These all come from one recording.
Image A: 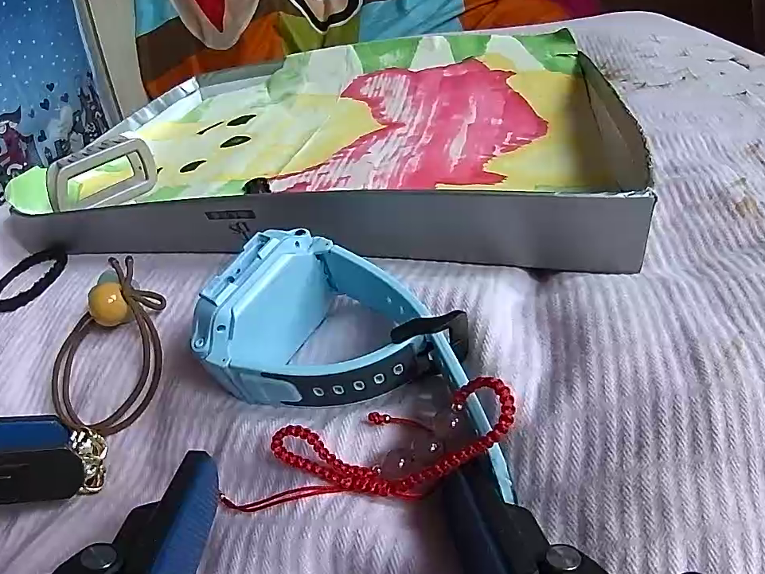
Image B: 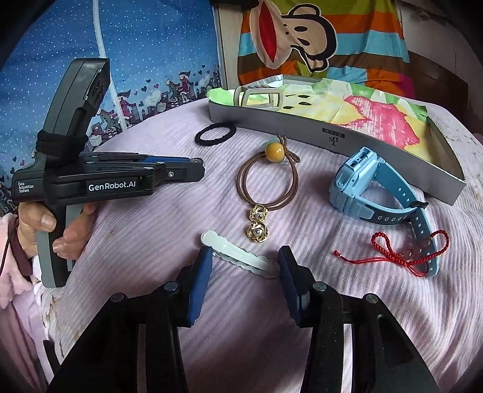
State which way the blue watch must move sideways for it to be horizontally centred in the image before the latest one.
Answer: right
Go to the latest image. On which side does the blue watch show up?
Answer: right
